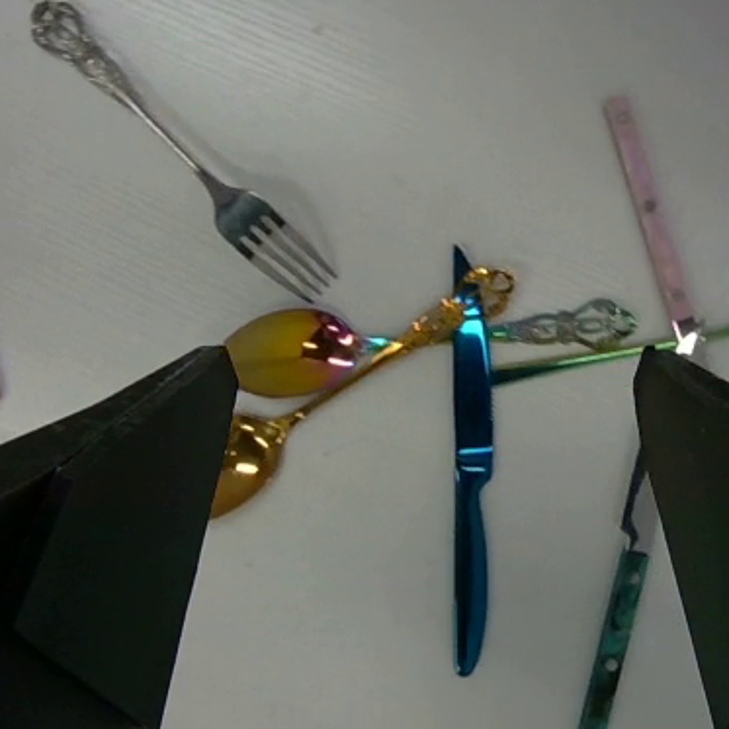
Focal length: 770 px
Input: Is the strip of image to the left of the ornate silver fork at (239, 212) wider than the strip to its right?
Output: No.
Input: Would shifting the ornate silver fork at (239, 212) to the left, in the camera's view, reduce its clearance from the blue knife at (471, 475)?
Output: No.
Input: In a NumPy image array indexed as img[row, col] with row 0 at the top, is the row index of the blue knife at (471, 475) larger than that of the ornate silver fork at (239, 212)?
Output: Yes.
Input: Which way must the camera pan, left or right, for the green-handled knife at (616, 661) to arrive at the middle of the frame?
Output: Right.
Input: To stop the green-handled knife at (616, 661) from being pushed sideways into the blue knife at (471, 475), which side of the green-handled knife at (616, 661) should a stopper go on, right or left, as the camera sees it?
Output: Left.
